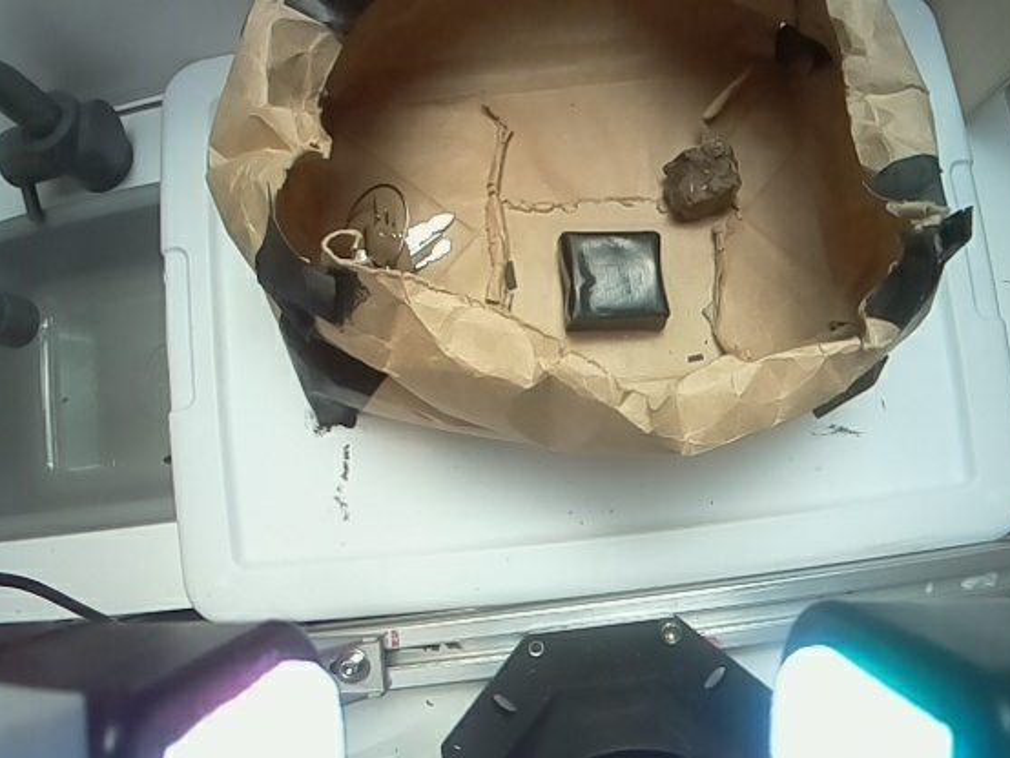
(1) Suppose the brown lumpy rock and a cup placed at the exact middle of the image trade positions. Which way does the brown lumpy rock travel, left or right?
Solution: Left
(2) If the brown lumpy rock were knocked straight sideways toward the closer of the photo's left and right edges, which edge would it head for, left or right?
Solution: Right
